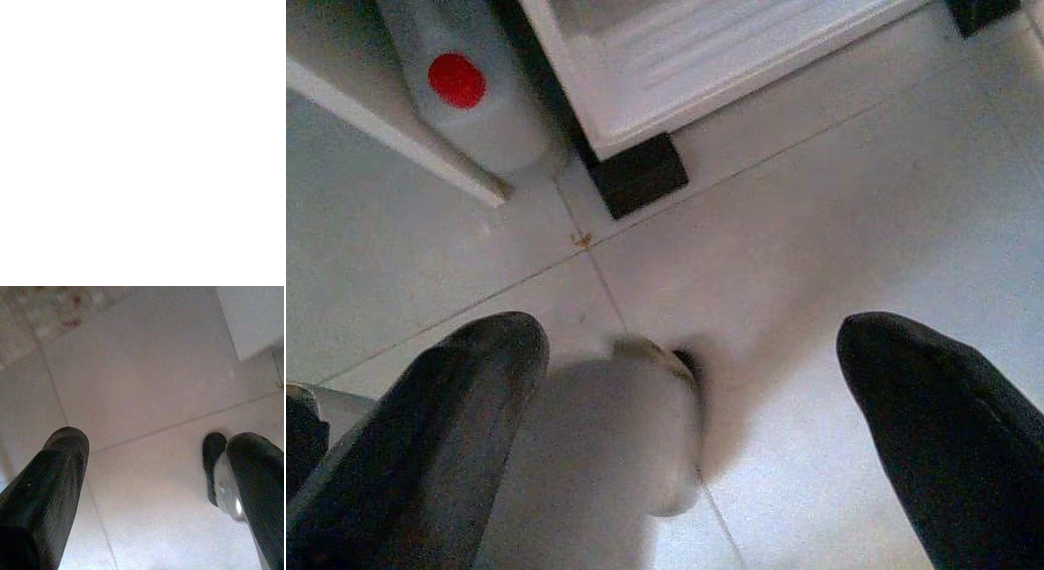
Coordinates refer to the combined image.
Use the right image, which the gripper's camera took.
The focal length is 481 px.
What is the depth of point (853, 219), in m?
0.61
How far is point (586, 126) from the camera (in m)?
0.47
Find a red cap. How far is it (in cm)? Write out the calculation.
Pixel: (465, 89)
Endpoints: (441, 97), (471, 64)
Size in the image = √((471 − 441)² + (97 − 64)²) = 45 px
Physical size ≈ 3.7 cm
Depth = focal length × physical size / size in the image = 481 × 3.7 / 45 = 39.5 cm
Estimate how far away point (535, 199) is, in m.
0.62
